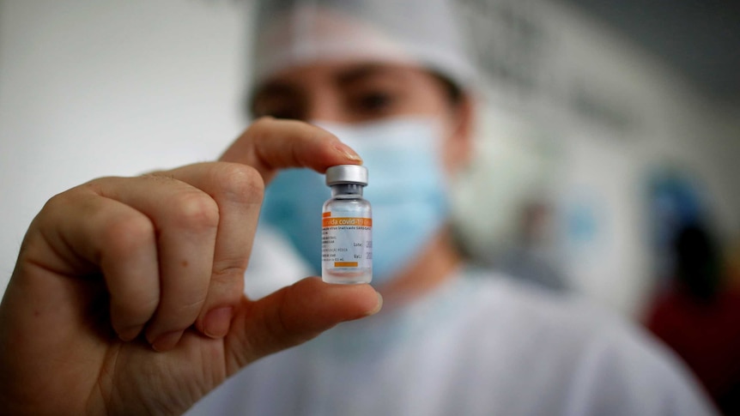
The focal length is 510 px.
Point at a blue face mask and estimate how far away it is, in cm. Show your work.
Location: (385, 191)
Edge pixels: (272, 226), (440, 167)
Size in pixels = √((440 - 272)² + (226 - 167)²) = 178 px
Actual size ≈ 13.5 cm
Depth = focal length · actual size / size in pixels = 510 · 13.5 / 178 = 38.7 cm
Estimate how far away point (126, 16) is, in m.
0.370
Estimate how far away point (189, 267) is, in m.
0.202
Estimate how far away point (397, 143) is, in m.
0.389
